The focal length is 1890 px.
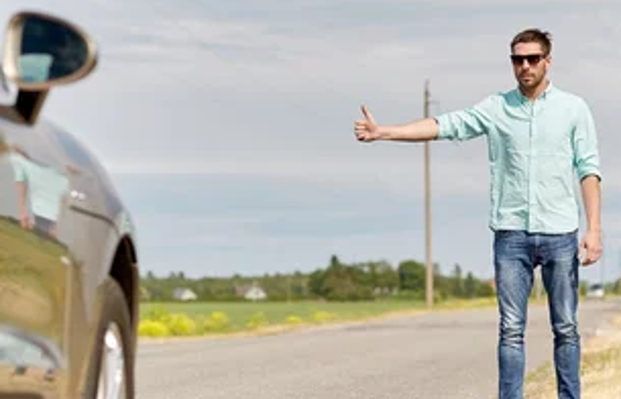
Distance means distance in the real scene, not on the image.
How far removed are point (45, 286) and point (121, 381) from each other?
3.89 ft

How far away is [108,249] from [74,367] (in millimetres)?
545

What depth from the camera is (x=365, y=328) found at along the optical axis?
38269mm

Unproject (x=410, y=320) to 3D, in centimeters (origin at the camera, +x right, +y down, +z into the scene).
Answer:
(247, 299, 4666)

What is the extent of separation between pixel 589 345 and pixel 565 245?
49.1 feet

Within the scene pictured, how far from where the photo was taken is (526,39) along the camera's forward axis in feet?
35.4

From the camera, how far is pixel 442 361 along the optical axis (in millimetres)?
20802

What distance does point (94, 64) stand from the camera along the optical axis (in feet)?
15.9

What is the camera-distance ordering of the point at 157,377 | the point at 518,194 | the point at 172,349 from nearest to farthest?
the point at 518,194 < the point at 157,377 < the point at 172,349

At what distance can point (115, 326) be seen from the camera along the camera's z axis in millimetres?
5884

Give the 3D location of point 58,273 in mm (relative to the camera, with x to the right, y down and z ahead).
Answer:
(-668, 197, 5009)

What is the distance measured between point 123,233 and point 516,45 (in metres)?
5.36

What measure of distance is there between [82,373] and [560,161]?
6016 mm

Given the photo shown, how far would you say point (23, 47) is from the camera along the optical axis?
492 cm

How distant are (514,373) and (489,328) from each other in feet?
83.2

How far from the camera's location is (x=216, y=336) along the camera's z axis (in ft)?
108

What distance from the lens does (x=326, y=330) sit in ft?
119

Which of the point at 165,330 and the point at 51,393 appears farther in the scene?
the point at 165,330

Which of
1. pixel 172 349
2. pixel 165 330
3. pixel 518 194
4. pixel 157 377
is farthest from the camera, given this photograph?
pixel 165 330

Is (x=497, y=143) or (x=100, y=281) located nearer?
(x=100, y=281)

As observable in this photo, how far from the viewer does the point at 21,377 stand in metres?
4.60

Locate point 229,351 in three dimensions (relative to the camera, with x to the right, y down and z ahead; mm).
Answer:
(-1025, 1910, 23816)

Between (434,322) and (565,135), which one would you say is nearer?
(565,135)
